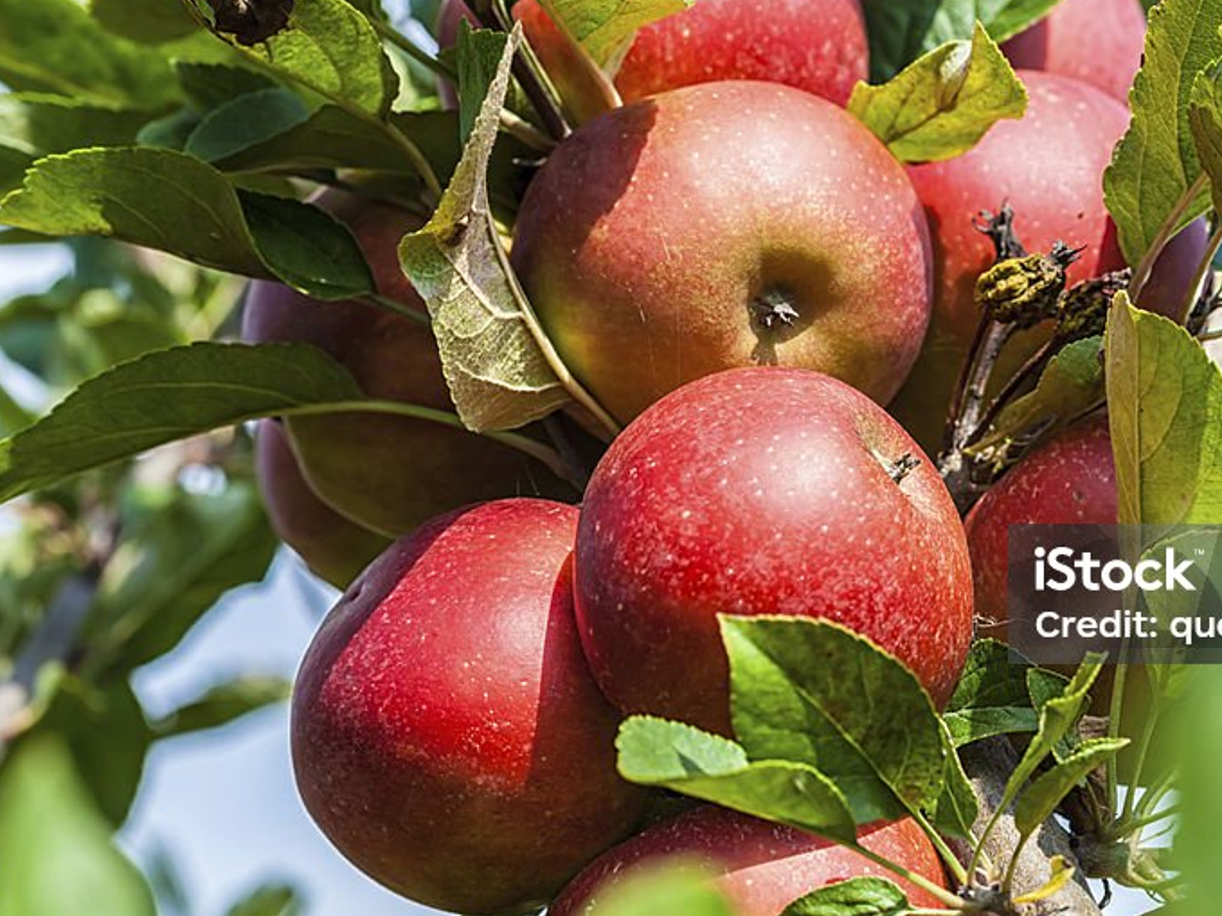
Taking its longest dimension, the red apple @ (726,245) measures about 6.8 cm.
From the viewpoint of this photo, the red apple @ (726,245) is 46.4 cm away.
